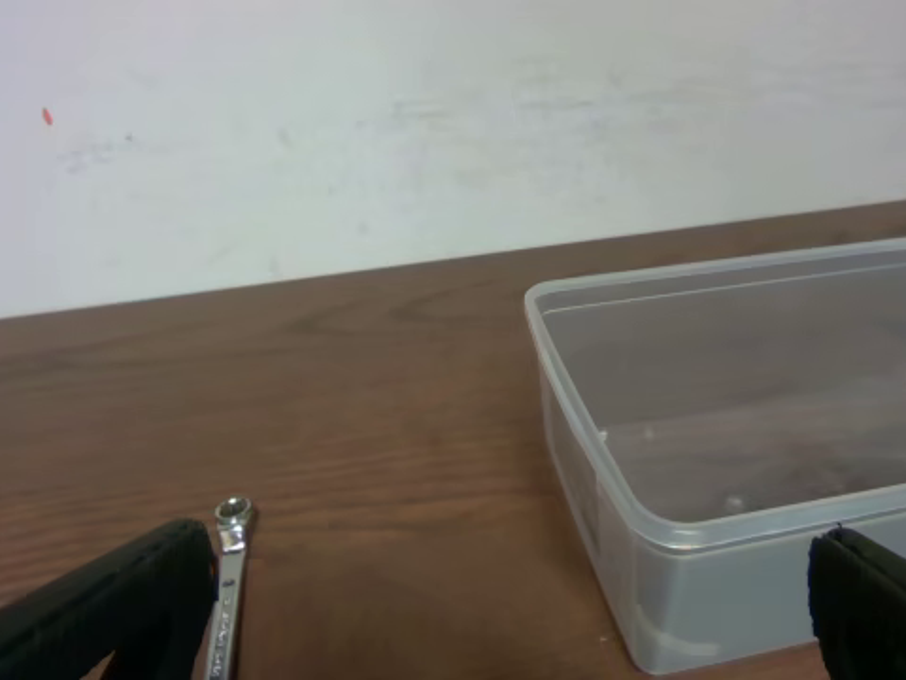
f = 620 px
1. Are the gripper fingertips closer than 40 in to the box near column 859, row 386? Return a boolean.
true
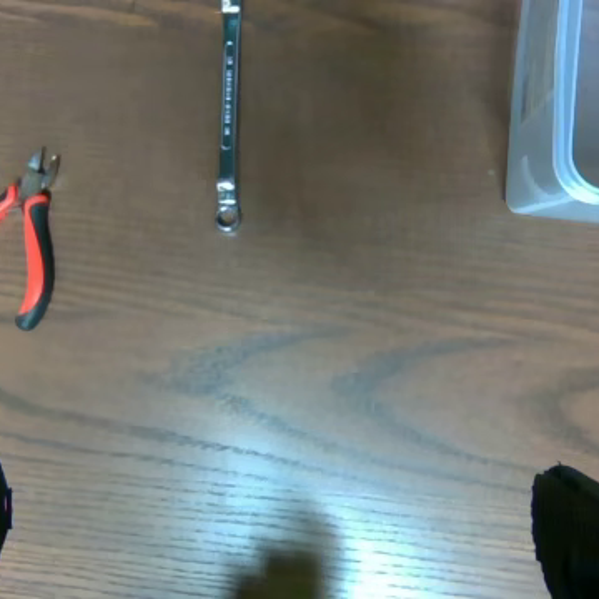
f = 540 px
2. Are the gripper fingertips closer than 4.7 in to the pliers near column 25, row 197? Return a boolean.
false
